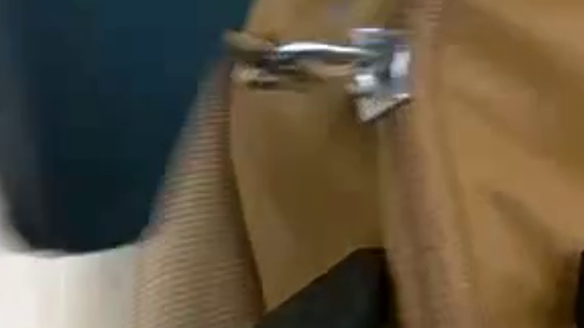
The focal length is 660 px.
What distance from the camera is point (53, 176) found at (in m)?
0.069

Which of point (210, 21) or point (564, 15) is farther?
point (564, 15)

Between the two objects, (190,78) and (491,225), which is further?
(491,225)

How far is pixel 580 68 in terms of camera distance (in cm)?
11.5

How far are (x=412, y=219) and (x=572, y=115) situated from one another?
3.9cm

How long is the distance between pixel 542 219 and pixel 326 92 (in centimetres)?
4.4

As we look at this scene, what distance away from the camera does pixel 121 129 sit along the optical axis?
0.069 m

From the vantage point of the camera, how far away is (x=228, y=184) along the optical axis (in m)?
0.124

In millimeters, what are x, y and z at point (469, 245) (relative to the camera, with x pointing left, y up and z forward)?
(-29, -13, 104)

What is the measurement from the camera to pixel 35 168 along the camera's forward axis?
68 mm

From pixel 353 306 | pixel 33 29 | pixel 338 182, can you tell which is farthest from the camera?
pixel 338 182

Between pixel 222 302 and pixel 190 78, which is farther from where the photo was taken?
pixel 222 302

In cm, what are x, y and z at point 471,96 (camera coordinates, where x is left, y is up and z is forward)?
(-3.3, 1.2, 11.7)

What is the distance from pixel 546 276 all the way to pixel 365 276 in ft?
0.117

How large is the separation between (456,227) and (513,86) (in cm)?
3.2

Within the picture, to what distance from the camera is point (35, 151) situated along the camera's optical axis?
0.067 metres

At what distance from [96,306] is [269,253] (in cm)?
6.4

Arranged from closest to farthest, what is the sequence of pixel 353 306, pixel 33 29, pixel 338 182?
pixel 33 29, pixel 353 306, pixel 338 182

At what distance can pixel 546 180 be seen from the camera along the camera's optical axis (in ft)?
0.370

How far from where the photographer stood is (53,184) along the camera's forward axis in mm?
70

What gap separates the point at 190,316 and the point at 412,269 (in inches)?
1.59

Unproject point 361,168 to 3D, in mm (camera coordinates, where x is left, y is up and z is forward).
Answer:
(-12, -1, 116)

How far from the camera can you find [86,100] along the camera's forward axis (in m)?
0.066
